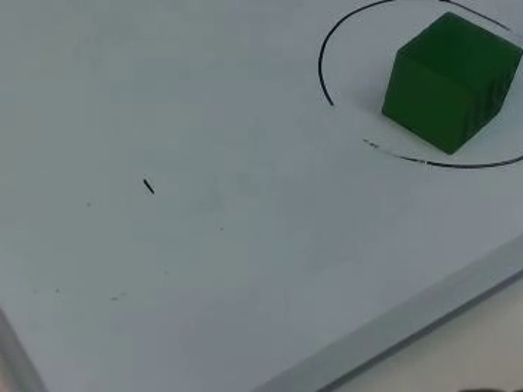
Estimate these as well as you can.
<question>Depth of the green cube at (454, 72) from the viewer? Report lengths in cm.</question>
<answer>48.4 cm</answer>
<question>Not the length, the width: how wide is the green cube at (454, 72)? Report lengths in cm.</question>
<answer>7.0 cm</answer>
